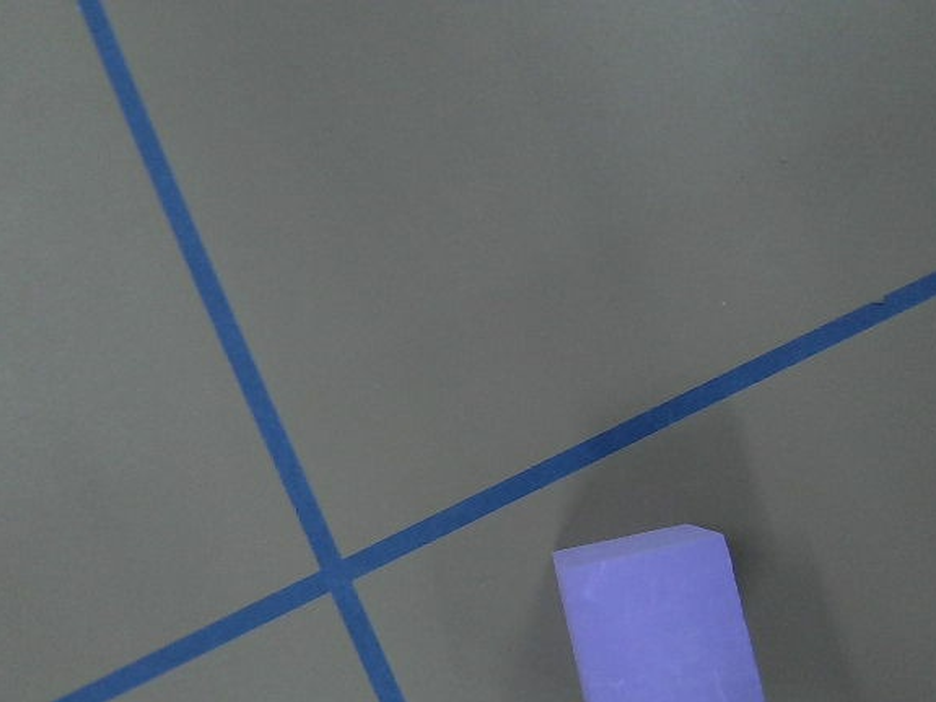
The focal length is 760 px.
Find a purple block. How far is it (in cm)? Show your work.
Pixel: (653, 609)
Edges: (573, 649), (741, 610)
Size in pixels = √((741 - 573)² + (649 - 610)²) = 172 px
True size ≈ 5.2 cm
Distance = focal length · true size / size in pixels = 760 · 5.2 / 172 = 23.0 cm
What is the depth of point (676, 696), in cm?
22.5
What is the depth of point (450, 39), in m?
0.315
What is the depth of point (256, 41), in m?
0.312
